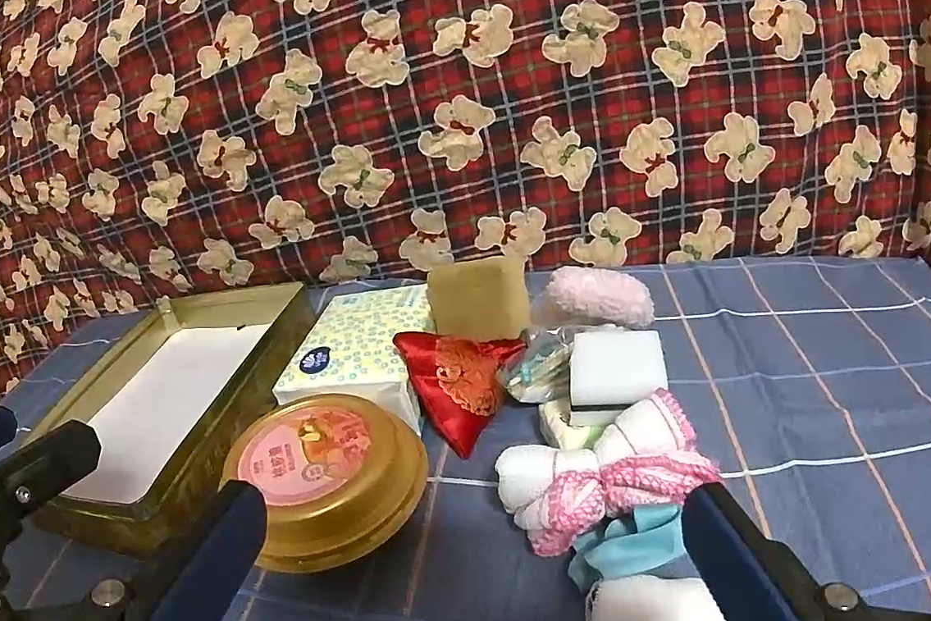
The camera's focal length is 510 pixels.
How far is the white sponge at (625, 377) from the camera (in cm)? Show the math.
Physical size: about 5.3 cm
Opposite edges: (570, 377), (667, 377)
Apparent size = 667 - 570 = 97 px
Distance = focal length * physical size / apparent size = 510 * 5.3 / 97 = 27.9 cm
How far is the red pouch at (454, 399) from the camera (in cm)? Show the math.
Physical size: about 7.2 cm
Opposite edges: (451, 449), (459, 338)
Apparent size = sqrt((459 - 451)^2 + (449 - 338)^2) = 111 px
Distance = focal length * physical size / apparent size = 510 * 7.2 / 111 = 33.1 cm
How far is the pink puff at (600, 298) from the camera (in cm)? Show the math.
Physical size: about 8.6 cm
Opposite edges: (531, 305), (650, 293)
Apparent size = sqrt((650 - 531)^2 + (305 - 293)^2) = 120 px
Distance = focal length * physical size / apparent size = 510 * 8.6 / 120 = 36.5 cm
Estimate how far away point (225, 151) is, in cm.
45.9
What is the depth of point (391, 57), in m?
0.408
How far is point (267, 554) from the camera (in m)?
0.209
